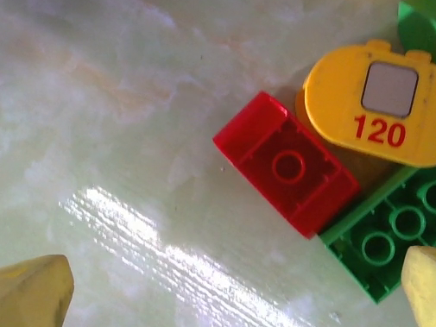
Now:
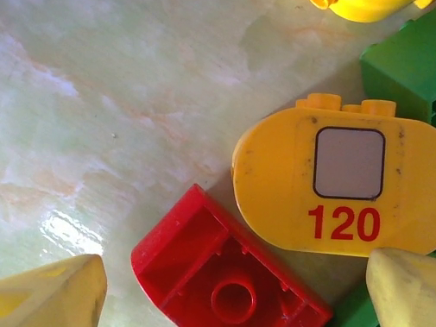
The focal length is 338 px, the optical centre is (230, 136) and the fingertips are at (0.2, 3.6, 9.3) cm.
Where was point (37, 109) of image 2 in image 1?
[146, 36]
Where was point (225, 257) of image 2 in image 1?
[284, 135]
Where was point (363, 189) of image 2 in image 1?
[396, 109]
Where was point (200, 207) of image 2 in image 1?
[267, 102]
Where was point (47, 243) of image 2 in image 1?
[148, 135]
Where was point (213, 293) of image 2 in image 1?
[274, 160]
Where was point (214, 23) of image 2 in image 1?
out of view
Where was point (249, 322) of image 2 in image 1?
[299, 183]
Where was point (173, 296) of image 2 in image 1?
[246, 158]
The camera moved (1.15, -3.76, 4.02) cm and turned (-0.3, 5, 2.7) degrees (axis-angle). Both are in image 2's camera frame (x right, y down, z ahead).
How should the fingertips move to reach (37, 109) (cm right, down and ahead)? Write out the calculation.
Same point in image 1: (146, 36)
Lens distortion: small
Without the rotation = (146, 36) rotated by (0.3, -5, -2.7) degrees = (109, 36)
Disparity in y = 36 - 109 = -73 px
Pixels from centre = 36 - 136 = -100 px
Depth = (focal length * move down - pixels from centre * move ahead) / disparity = (338 * (-3.76) - (-100) * 4.02) / (-73) = (-1270.88 - (-402)) / (-73) = -868.88 / (-73) = 11.9 cm
Right of the camera = (x - centre x) * depth / focal length = (37 - 230) * 11.9 / 338 = -6.8 cm
Down from the camera = (y - centre y) * depth / focal length = (109 - 136) * 11.9 / 338 = -1.0 cm
From the fingertips = (right, down, depth) - fingertips = (-6.8, -1.0, 11.9) - (0.2, 3.6, 9.3) = (-7.0, -4.6, 2.6) cm
Between the fingers? no
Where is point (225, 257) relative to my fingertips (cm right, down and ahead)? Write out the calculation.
Same point in image 1: (284, 135)
Lens distortion: small
Without the rotation = (284, 135) rotated by (0.3, -5, -2.7) degrees = (254, 131)
Disparity in y = 131 - 257 = -126 px
Pixels from centre = 131 - 136 = -5 px
Depth = (focal length * move down - pixels from centre * move ahead) / disparity = (338 * (-3.76) - (-5) * 4.02) / (-126) = (-1270.88 - (-20.1)) / (-126) = -1250.78 / (-126) = 9.9 cm
Right of the camera = (x - centre x) * depth / focal length = (225 - 230) * 9.9 / 338 = -0.1 cm
Down from the camera = (y - centre y) * depth / focal length = (257 - 136) * 9.9 / 338 = 3.5 cm
From the fingertips = (right, down, depth) - fingertips = (-0.1, 3.5, 9.9) - (0.2, 3.6, 9.3) = (-0.3, -0.1, 0.6) cm
Between the fingers? maybe
